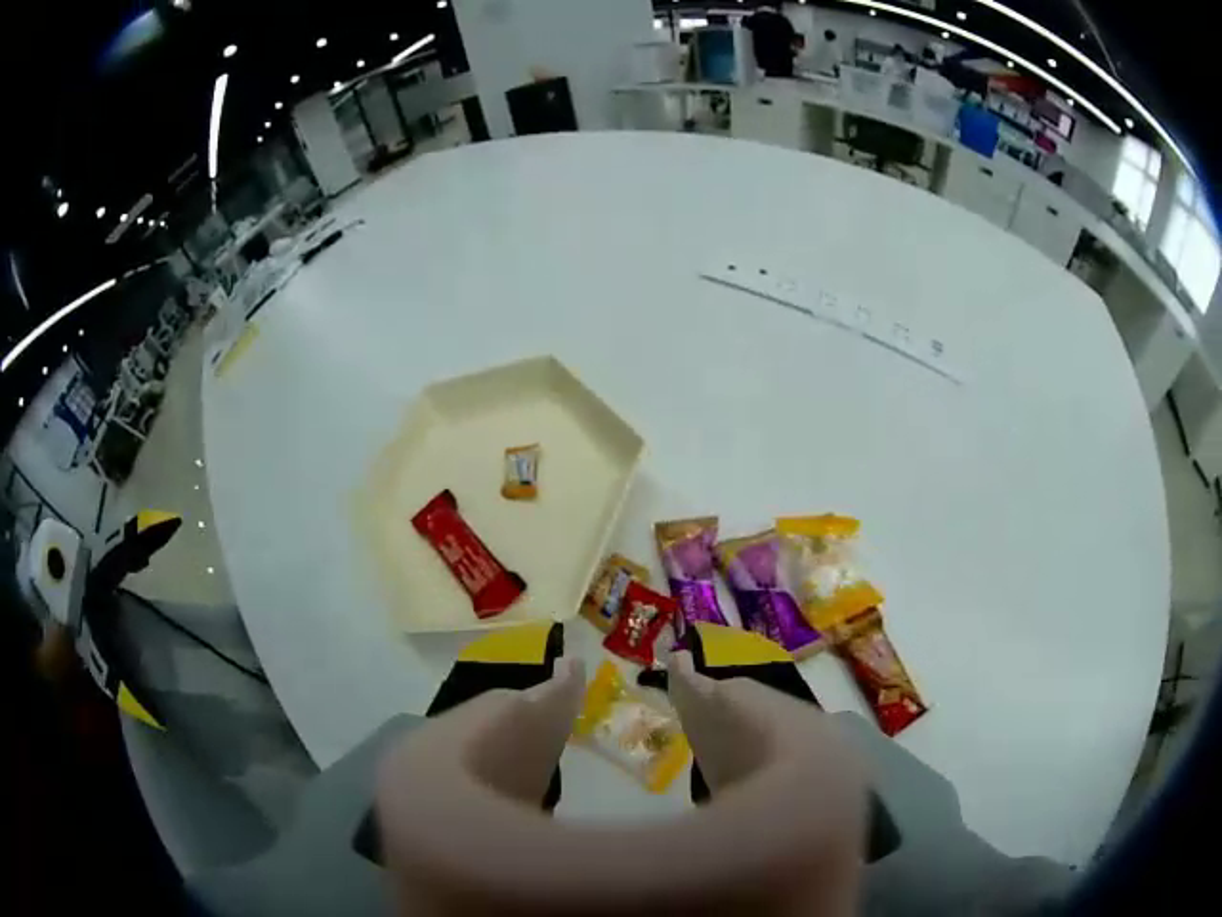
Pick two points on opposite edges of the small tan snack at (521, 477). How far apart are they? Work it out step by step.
Physical size: about 3.7 cm
Edge pixels: (520, 500), (523, 446)
Apparent size = sqrt((523 - 520)^2 + (500 - 446)^2) = 54 px
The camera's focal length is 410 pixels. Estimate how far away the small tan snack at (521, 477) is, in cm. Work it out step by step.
Depth = focal length * physical size / apparent size = 410 * 3.7 / 54 = 28.1 cm
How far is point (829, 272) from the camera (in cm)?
37.2
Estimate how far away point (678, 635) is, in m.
0.20
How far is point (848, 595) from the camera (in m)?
0.19
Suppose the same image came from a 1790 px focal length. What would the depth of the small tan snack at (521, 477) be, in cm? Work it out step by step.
Depth = focal length * physical size / apparent size = 1790 * 3.7 / 54 = 122.6 cm
